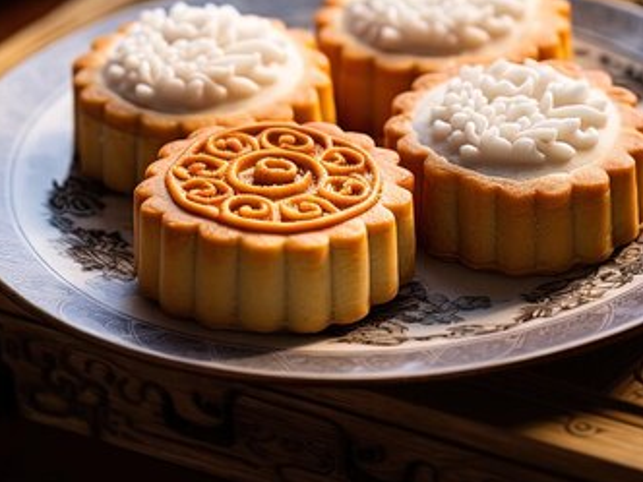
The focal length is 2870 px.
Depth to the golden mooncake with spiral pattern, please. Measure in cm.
Its depth is about 67.7 centimetres.
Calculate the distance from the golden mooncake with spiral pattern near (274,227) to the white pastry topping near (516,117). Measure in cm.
The distance is about 7.3 centimetres.
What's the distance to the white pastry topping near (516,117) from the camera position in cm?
I'd say 71.0 centimetres.
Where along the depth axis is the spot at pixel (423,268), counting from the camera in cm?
It's 71.3 centimetres away.
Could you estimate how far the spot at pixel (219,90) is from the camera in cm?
It's about 73.3 centimetres away.
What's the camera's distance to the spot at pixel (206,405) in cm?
Roughly 69.9 centimetres from the viewpoint.
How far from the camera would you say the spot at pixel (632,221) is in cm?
71.3 centimetres, roughly.
